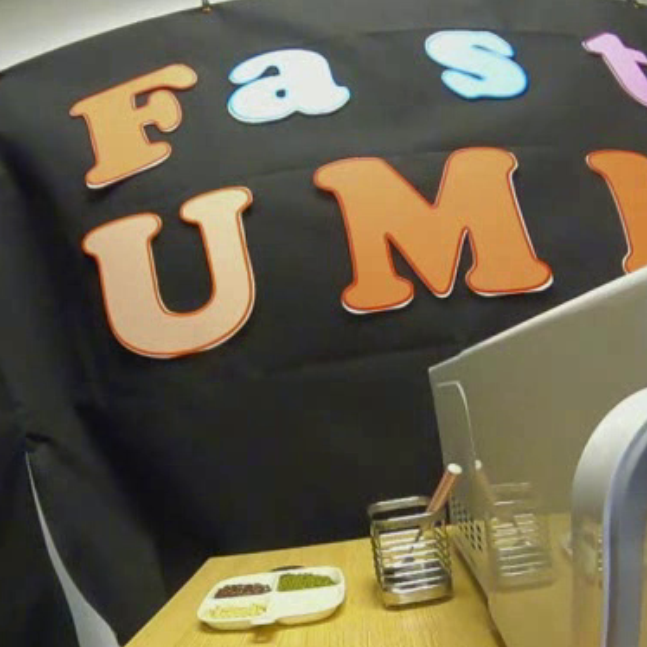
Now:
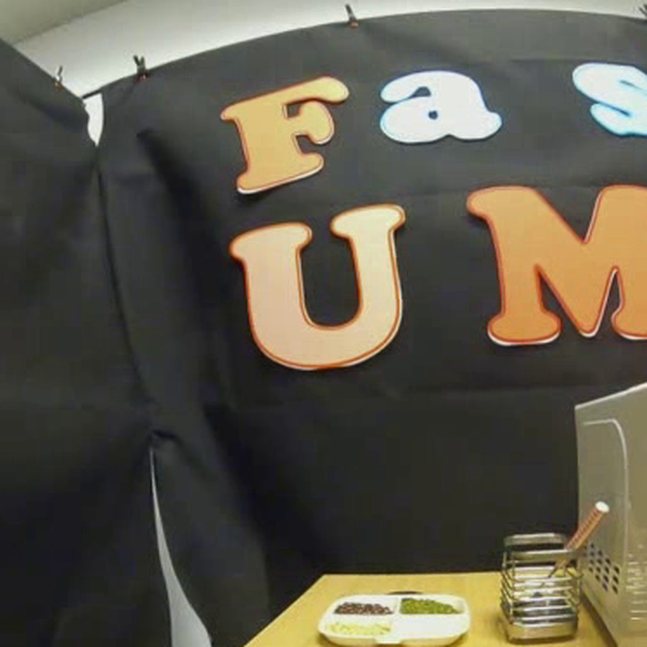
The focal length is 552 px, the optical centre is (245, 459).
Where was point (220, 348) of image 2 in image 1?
[84, 344]
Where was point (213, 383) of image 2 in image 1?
[81, 380]
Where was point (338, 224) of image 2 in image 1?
[186, 210]
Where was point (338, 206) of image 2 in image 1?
[186, 193]
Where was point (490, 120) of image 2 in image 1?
[339, 93]
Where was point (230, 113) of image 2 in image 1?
[79, 108]
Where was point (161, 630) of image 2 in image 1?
[66, 631]
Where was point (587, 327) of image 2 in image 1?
[441, 289]
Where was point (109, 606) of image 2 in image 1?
[8, 614]
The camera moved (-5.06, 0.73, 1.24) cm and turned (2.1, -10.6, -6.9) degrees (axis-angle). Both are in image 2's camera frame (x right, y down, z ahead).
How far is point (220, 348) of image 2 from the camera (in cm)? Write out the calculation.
Same point in image 1: (84, 344)
Lens distortion: too large to triangulate
Estimated depth ≈ 110.9 cm
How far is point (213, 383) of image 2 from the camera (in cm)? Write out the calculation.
Same point in image 1: (81, 380)
Lens distortion: too large to triangulate
Estimated depth ≈ 113.7 cm
